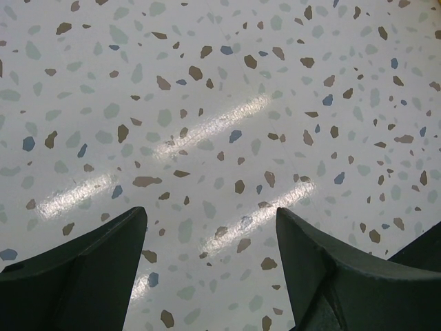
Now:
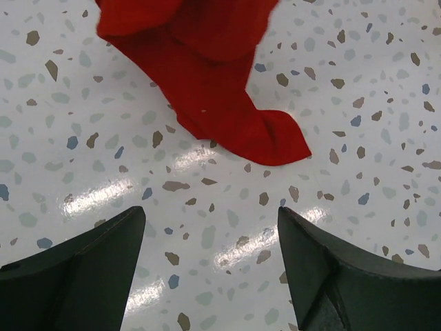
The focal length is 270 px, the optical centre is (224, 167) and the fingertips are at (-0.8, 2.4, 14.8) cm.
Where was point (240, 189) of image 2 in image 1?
[214, 179]
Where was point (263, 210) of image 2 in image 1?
[240, 198]
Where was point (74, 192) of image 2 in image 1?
[37, 196]
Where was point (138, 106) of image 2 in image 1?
[98, 99]
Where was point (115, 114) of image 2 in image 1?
[74, 109]
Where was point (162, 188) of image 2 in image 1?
[132, 185]
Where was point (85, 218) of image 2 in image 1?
[52, 224]
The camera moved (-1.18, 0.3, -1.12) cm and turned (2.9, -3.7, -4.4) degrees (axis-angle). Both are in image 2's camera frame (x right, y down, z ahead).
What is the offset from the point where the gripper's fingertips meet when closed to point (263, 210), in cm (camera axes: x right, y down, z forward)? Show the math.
Match in image 1: (240, 198)
Lens distortion: small
Corrected for the turn = (240, 198) rotated by (-2.9, 3.7, 4.4) degrees = (255, 214)
Parallax in x = 255 - 263 = -8 px, too small to triangulate
Depth by eye ~ 32.5 cm
Right of the camera = (x - centre x) * depth / focal length = (263 - 224) * 32.5 / 270 = 4.7 cm
Down from the camera = (y - centre y) * depth / focal length = (210 - 167) * 32.5 / 270 = 5.2 cm
From the fingertips = (right, down, depth) - fingertips = (4.7, 5.2, 32.5) - (-0.8, 2.4, 14.8) = (5.5, 2.8, 17.7) cm
Between the fingers? no
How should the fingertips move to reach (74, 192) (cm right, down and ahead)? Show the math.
Match in image 1: (37, 196)
Lens distortion: small, but the point shifts too little to triangulate reliably
Depth by eye ~ 30.0 cm
Right of the camera ~ -16.9 cm
Down from the camera ~ 2.7 cm
From the fingertips = (right, down, depth) - fingertips = (-16.9, 2.7, 30.0) - (-0.8, 2.4, 14.8) = (-16.1, 0.3, 15.2) cm
Between the fingers? no
